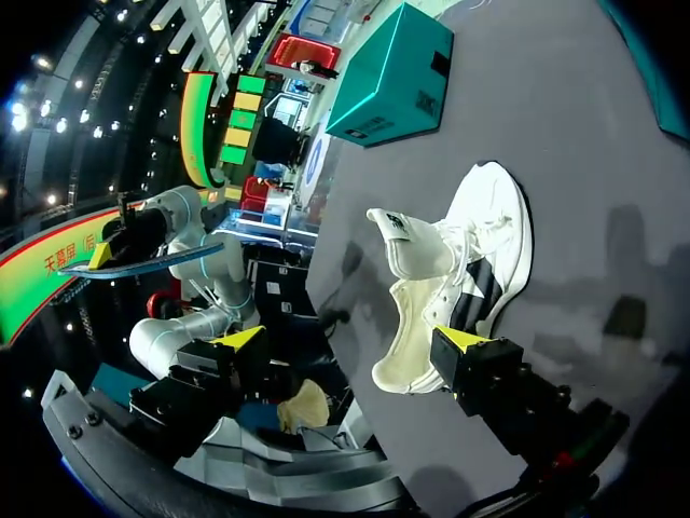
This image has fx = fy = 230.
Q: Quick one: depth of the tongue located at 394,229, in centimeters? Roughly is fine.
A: 17
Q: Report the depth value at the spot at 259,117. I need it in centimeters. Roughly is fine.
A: 600
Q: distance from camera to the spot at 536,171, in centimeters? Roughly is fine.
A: 19
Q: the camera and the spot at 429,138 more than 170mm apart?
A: yes
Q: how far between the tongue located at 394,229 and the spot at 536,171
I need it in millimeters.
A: 203
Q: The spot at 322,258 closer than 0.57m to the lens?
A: no
